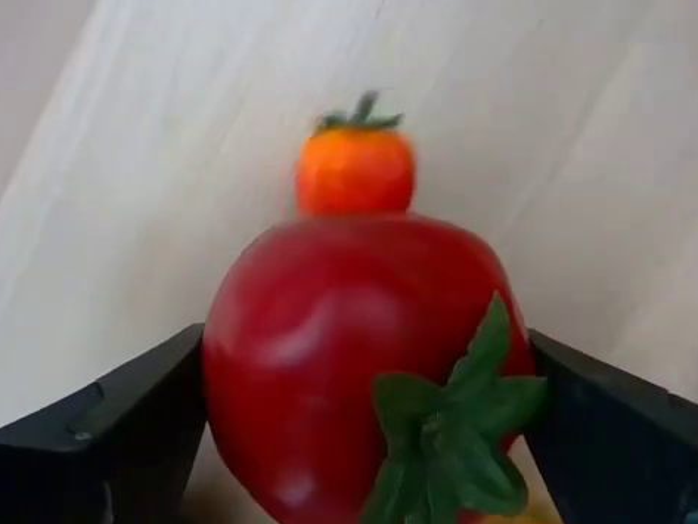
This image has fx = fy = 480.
Seen from the camera, the surface at (570, 71) lies at a depth of 6.0 inches.
In camera coordinates, the surface at (481, 191) has a depth of 6.0 inches.
In camera coordinates, the surface at (427, 452) has a depth of 3.0 inches.
